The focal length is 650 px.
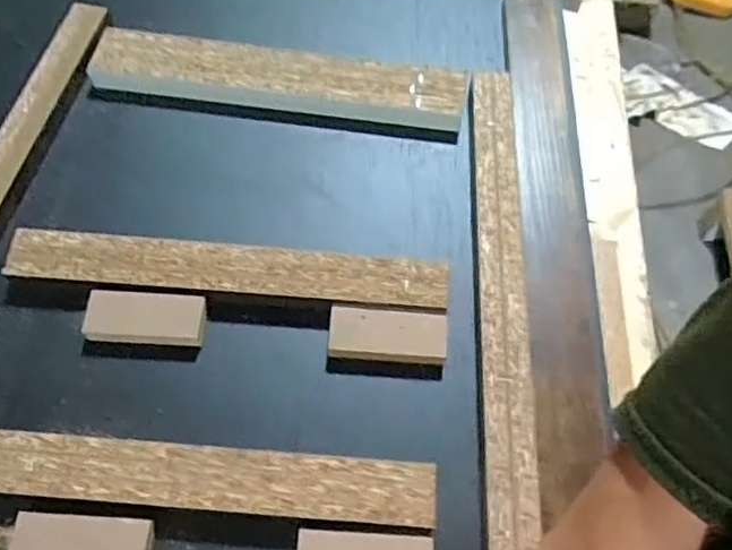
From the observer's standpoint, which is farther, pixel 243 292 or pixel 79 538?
pixel 243 292

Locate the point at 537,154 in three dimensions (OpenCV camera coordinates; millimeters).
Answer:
(134, -94, 510)

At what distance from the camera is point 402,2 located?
0.597 meters

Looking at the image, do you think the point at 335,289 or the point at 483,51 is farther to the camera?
the point at 483,51

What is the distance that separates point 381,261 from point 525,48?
0.252 meters

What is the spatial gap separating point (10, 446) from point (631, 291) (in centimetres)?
44.3

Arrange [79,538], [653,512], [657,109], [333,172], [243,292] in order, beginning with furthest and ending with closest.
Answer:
[657,109] > [333,172] > [243,292] > [79,538] > [653,512]

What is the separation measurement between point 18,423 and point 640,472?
1.242 ft

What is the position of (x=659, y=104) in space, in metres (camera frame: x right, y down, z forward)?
(0.747, -0.434, 1.677)

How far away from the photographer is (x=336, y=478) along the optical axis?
0.398 meters

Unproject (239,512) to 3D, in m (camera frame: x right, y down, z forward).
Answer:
(-0.076, 0.142, 0.392)

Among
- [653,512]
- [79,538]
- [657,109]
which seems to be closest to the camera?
[653,512]

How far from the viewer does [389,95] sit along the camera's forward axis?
533 millimetres

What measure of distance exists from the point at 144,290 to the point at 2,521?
0.167m

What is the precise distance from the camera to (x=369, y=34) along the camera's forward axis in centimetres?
57.6

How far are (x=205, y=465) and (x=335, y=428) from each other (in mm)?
89

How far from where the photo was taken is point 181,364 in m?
0.447

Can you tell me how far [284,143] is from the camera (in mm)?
535

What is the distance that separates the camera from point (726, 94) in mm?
1743

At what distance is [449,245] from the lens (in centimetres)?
49.6

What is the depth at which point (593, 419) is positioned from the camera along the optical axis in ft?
1.392

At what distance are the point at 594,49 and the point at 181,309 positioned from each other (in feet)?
1.469

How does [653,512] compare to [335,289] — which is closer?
[653,512]
